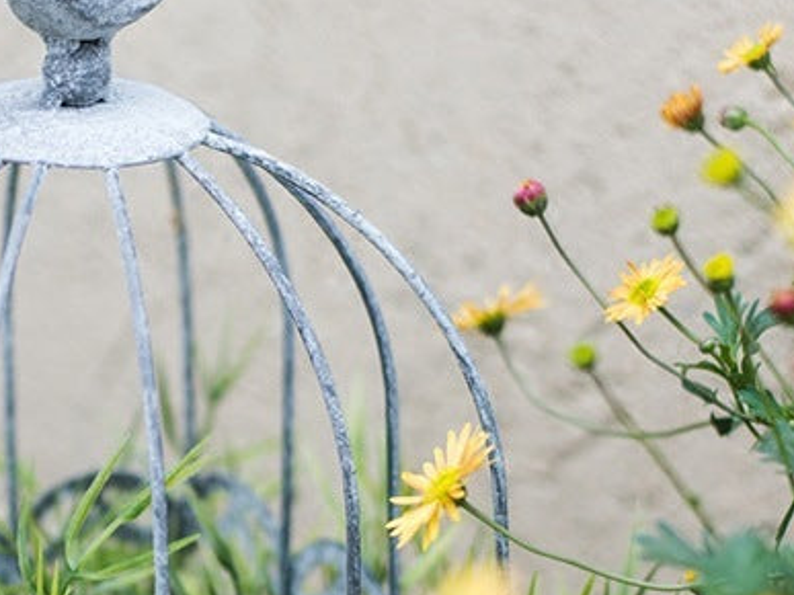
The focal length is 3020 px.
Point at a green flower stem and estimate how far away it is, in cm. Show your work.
Pixel: (581, 565)
Edge pixels: (464, 505), (692, 593)
Span in pixels = sqrt((692 - 464)^2 + (593 - 505)^2) = 244 px
Physical span ≈ 4.7 cm
Distance from the camera = focal length * physical span / span in pixels = 3020 * 4.7 / 244 = 58.2 cm
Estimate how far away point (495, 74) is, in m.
0.76
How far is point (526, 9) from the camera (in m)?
0.75
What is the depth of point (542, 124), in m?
0.75
